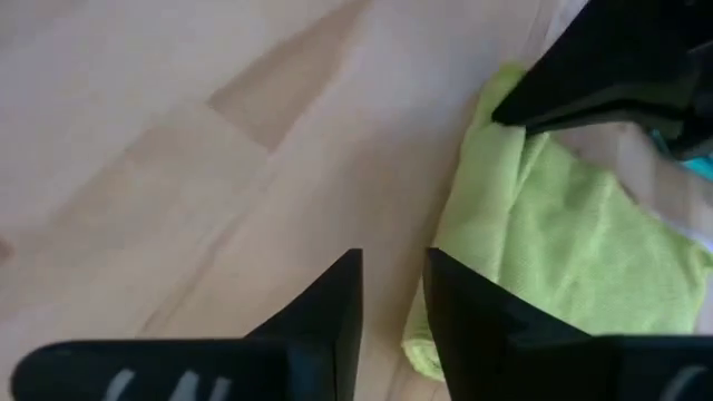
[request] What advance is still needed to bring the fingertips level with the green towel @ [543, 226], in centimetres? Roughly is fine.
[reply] Looks like 7 centimetres.
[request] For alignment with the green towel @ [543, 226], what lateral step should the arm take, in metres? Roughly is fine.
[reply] For the green towel @ [543, 226]: 0.08 metres right.
